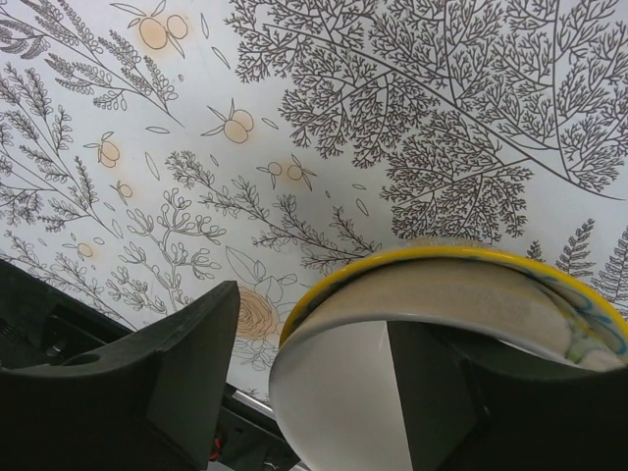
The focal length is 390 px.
From the camera, how far is point 298,422 in mm? Leave out the unit.
=> 137
Work out how far point 262,388 is from the camera's viewpoint. [mm] Leave out the unit.
=> 251
How much distance separates the camera from point 547,310 in mm? Leave out the unit.
=> 94
what is distance of point 301,109 to the camera
[mm] Leave out the unit.
=> 153
Need depth of point 541,322 from the camera. [mm] Leave out the unit.
=> 89
